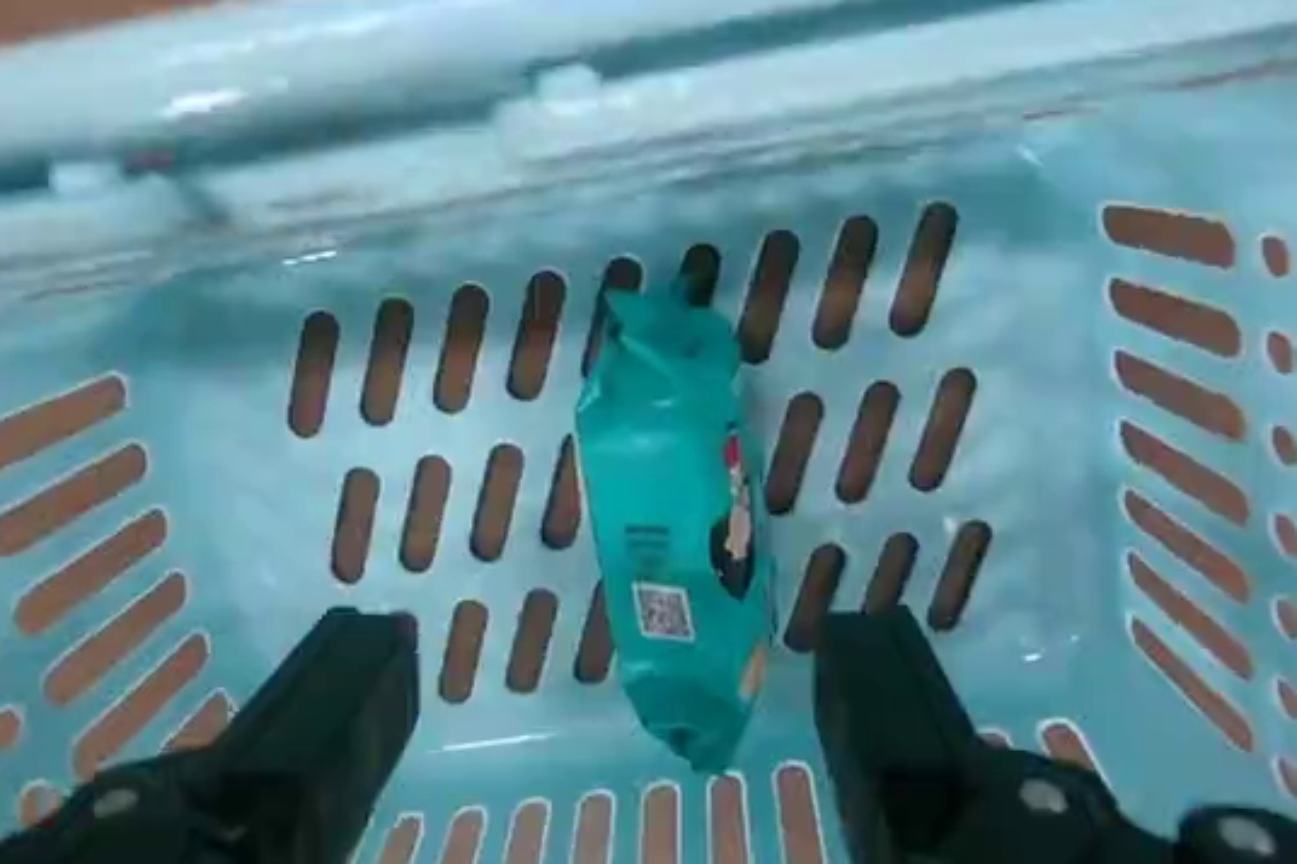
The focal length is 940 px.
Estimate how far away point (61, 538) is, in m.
0.222
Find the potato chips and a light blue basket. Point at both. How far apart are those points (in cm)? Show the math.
Potato chips: at (669, 531), depth ≈ 22.8 cm
Light blue basket: at (625, 13), depth ≈ 7.4 cm
Offset across the image ≈ 7.3 cm
Depth offset = 22.8 − 7.4 = 15.4 cm
Total distance = √(offset across the image² + depth offset²) = √(7.3² + 15.4²) = 17.0 cm
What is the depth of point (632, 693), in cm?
24.5
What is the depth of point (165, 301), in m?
0.254
